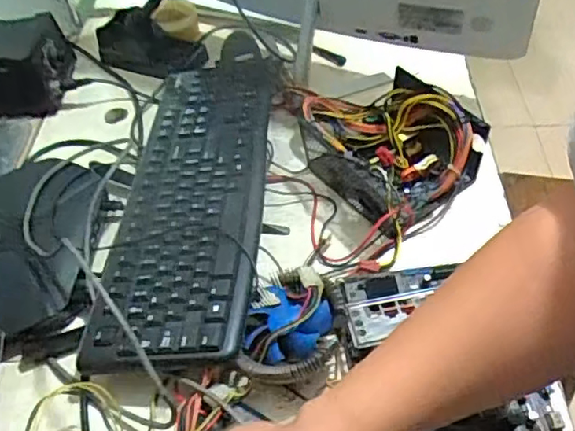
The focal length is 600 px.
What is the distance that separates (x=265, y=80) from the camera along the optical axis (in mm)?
793

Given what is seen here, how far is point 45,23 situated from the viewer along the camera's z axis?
2.430ft

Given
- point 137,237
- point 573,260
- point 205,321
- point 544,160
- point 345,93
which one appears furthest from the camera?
point 544,160

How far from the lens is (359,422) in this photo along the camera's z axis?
0.361 meters

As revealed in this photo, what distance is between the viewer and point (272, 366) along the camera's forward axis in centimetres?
52.0

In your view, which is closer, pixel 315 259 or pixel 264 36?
pixel 315 259

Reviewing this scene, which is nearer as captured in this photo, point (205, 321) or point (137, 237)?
point (205, 321)

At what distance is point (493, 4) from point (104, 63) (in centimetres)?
49.8

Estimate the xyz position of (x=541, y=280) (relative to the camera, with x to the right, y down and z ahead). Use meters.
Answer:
(0.147, 0.037, 0.342)

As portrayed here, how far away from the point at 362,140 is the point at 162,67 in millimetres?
284

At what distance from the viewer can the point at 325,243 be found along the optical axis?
653mm

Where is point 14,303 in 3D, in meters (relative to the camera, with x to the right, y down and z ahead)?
(-0.275, 0.088, 0.623)

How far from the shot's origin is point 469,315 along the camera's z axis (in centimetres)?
35.3

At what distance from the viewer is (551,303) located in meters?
0.343

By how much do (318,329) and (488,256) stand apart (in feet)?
0.660

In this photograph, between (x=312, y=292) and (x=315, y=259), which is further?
(x=315, y=259)

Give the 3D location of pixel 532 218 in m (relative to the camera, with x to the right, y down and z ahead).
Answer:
(0.148, 0.002, 0.359)

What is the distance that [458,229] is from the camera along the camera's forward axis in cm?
67.2

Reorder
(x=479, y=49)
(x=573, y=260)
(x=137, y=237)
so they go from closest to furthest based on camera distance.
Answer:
1. (x=573, y=260)
2. (x=137, y=237)
3. (x=479, y=49)

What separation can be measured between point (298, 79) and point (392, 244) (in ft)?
0.995

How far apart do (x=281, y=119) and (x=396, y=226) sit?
0.229m

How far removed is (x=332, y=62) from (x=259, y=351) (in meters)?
0.477

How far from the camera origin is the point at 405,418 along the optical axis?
0.359 metres
